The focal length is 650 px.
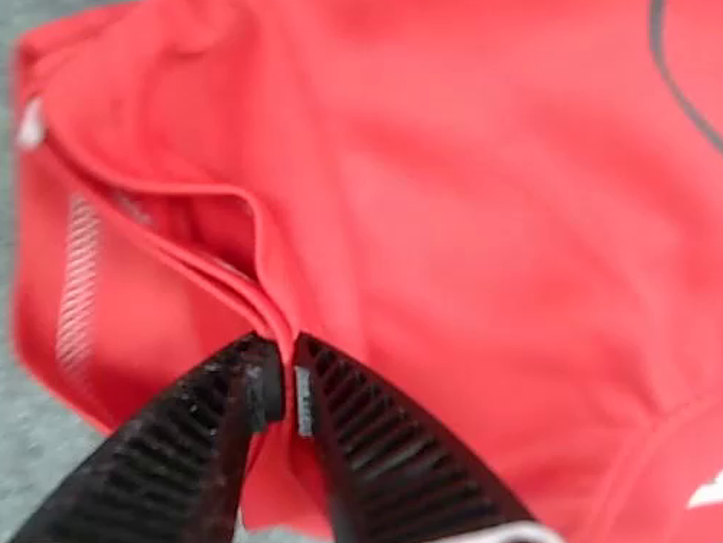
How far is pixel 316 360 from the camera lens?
122 millimetres

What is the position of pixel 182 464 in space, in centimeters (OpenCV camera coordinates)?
(-2.6, 2.7, 9.3)

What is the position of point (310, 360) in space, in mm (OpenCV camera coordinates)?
(-9, 17, 122)

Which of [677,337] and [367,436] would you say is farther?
[677,337]

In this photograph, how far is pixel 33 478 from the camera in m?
0.172

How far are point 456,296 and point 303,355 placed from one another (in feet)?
0.133

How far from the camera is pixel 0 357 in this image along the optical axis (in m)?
0.154

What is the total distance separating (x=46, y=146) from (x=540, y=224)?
101 mm

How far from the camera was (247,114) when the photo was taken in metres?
0.126

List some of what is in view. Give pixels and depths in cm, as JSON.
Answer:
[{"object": "red shirt", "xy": [453, 140], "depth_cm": 13.3}]

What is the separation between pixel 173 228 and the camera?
0.132 meters

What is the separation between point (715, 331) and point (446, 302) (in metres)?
0.064

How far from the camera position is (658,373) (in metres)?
0.158

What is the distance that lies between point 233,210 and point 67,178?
3.2cm

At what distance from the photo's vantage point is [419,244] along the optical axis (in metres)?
0.141

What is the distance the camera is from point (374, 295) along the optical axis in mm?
143

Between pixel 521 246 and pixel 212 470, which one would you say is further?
pixel 521 246
